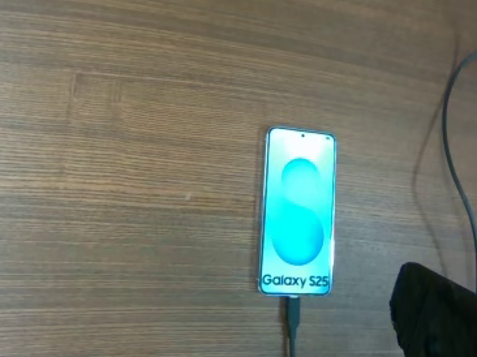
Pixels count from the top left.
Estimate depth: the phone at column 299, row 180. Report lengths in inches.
15.0 in.
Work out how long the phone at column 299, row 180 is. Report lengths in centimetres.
14.5 cm.
